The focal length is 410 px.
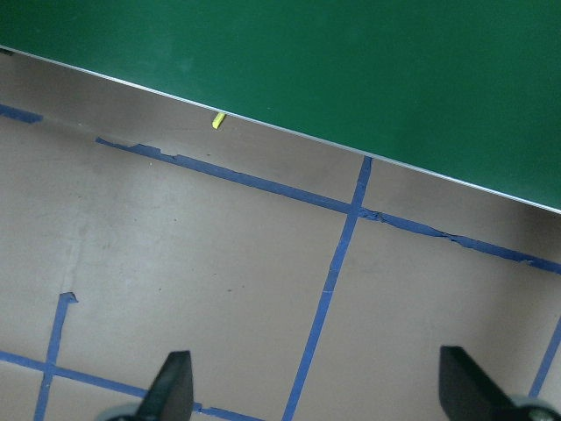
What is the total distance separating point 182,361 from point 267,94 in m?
0.22

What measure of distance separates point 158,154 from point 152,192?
0.04m

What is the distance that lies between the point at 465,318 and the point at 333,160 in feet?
0.68

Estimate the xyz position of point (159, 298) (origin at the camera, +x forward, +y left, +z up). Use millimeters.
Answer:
(399, 123, -87)

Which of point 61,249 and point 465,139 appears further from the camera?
point 61,249

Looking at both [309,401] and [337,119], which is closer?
[337,119]

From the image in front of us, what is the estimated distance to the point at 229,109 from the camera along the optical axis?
0.31m

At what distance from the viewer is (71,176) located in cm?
38.0

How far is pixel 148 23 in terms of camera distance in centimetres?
29.9

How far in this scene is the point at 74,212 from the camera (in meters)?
0.39

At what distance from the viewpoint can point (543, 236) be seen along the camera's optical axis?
0.39 m

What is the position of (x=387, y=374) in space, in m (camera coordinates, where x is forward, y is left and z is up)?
(0.413, -0.106, -0.167)

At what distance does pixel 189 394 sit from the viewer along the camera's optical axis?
14.3cm

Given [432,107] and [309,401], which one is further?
[309,401]

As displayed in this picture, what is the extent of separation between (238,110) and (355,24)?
0.355ft

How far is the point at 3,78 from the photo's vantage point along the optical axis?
36.6 cm

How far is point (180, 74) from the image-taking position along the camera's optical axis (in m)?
0.30

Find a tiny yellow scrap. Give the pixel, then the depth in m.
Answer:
(218, 120), 0.372 m
